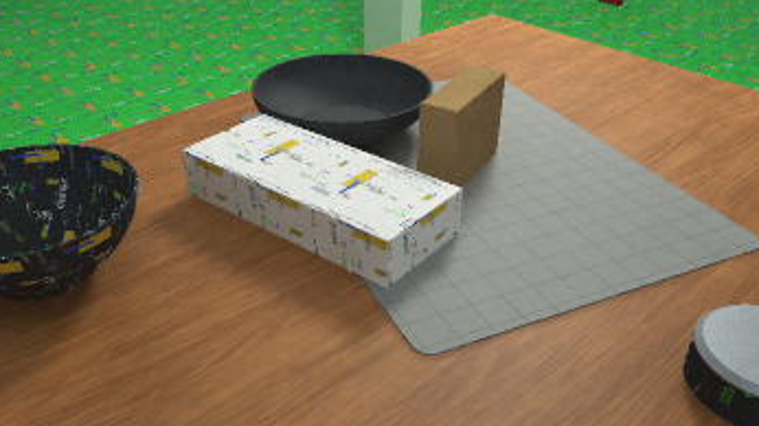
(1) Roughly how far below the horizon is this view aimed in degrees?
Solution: 31
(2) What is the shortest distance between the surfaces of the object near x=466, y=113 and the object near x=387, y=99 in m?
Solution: 0.032
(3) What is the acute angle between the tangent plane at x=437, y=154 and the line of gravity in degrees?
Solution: 0
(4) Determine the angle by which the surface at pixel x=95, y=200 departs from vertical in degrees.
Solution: 37
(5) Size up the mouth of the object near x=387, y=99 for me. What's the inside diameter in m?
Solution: 0.169
